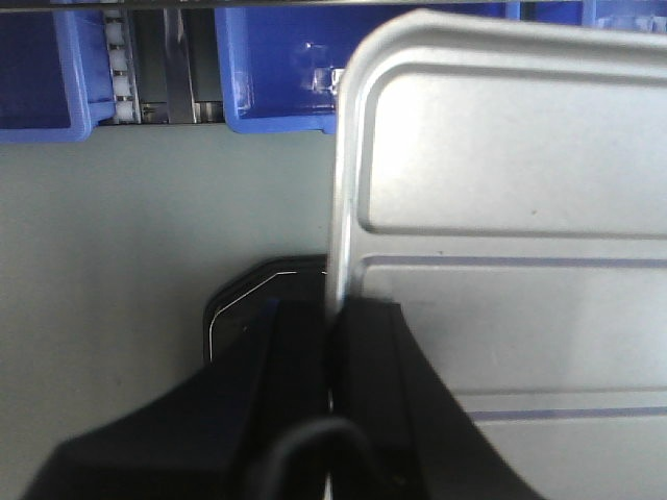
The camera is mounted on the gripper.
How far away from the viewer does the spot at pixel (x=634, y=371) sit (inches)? ~6.2 inches
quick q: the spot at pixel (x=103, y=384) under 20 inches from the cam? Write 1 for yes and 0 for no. 0
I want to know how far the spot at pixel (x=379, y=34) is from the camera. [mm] ~117 millimetres
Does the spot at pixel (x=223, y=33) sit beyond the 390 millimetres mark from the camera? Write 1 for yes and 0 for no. 1
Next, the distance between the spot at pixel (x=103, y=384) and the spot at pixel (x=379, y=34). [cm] ~104.5 centimetres
